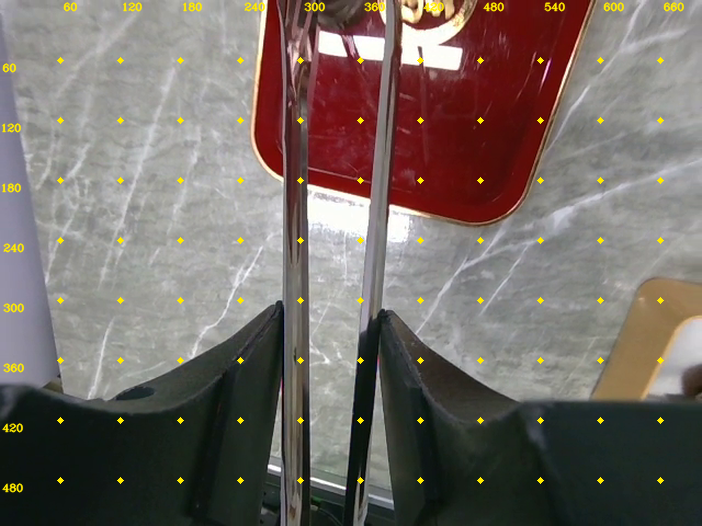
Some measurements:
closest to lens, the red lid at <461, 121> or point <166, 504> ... point <166, 504>
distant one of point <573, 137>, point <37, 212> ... point <37, 212>
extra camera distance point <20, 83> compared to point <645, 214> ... 5.9 cm
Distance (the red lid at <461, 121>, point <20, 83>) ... 31.4 cm
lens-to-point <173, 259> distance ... 33.5 cm
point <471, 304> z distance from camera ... 29.4 cm
